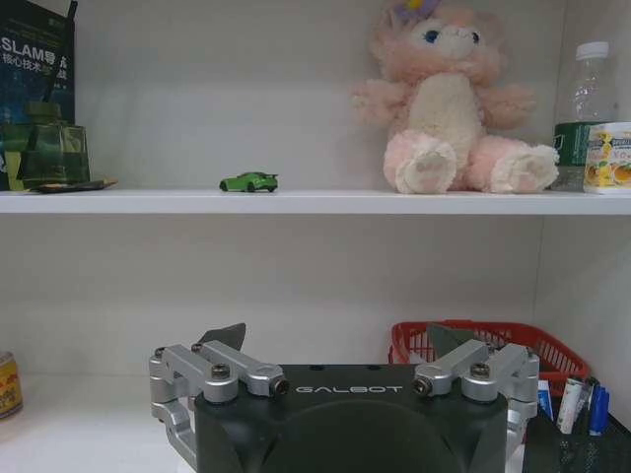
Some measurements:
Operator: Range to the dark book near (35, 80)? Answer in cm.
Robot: 55
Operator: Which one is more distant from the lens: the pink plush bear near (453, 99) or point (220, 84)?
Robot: point (220, 84)
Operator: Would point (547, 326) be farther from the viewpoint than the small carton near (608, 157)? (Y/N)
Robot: Y.
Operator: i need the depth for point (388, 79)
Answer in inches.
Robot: 22
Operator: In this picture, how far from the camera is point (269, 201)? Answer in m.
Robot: 0.40
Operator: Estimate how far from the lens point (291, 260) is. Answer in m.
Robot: 0.66
